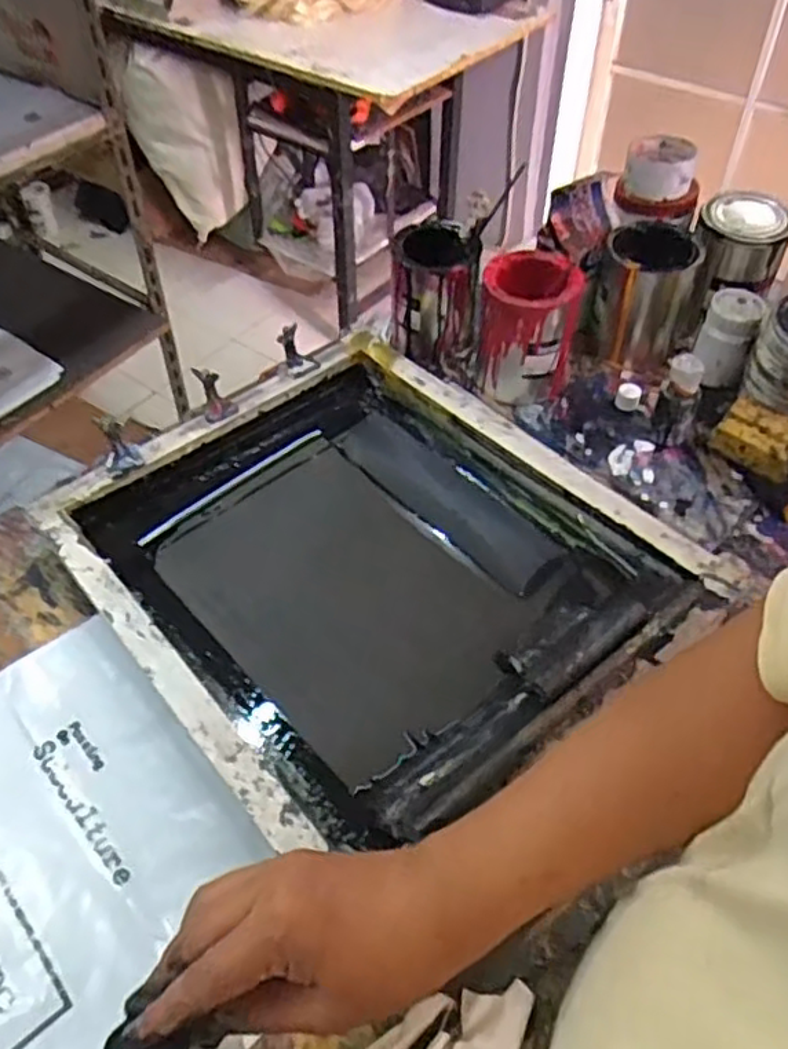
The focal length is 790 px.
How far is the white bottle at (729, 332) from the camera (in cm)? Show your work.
Edge pixels: (744, 289), (707, 388)
Physical size ≈ 12.7 cm
Size in the image = √((744 - 707)² + (388 - 289)²) = 106 px
Depth = focal length × physical size / size in the image = 790 × 12.7 / 106 = 94.7 cm
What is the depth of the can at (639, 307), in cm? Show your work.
Edge pixels: (659, 222), (627, 370)
Physical size ≈ 18.5 cm
Size in the image = √((659 - 627)² + (370 - 222)²) = 151 px
Depth = focal length × physical size / size in the image = 790 × 18.5 / 151 = 96.8 cm
